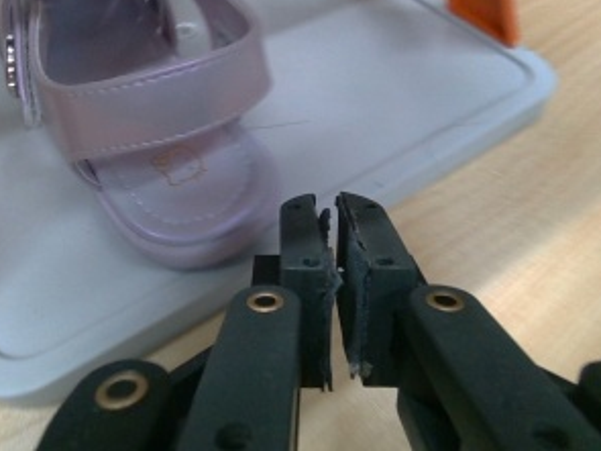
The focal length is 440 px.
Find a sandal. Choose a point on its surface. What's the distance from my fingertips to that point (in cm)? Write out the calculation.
Where the fingertips would meet: at (319, 235), depth ≈ 11.4 cm
Sandal: at (129, 43), depth ≈ 18.2 cm
Ahead = object depth - fingertip depth = 18.2 - 11.4 = 6.8 cm
Right of the fingertips ≈ -7.3 cm
Down from the fingertips ≈ -7.5 cm
Total distance = sqrt(ahead^2 + right^2 + down^2) = sqrt(6.8^2 + (-7.3)^2 + (-7.5)^2) = 12.5 cm
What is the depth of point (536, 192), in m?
0.16
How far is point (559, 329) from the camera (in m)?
0.13
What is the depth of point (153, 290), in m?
0.13
